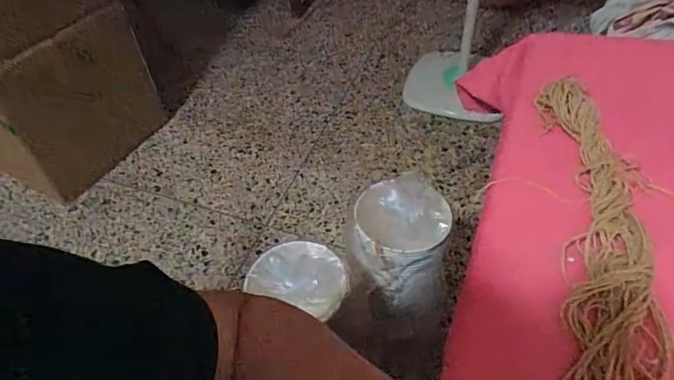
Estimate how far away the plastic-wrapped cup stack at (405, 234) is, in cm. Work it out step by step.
Edges: (406, 173), (405, 310)
Real size ≈ 24.0 cm
Apparent size = √((406 − 405)² + (310 − 173)²) = 137 px
Focal length ≈ 480 px
Depth = focal length × real size / apparent size = 480 × 24.0 / 137 = 84.1 cm
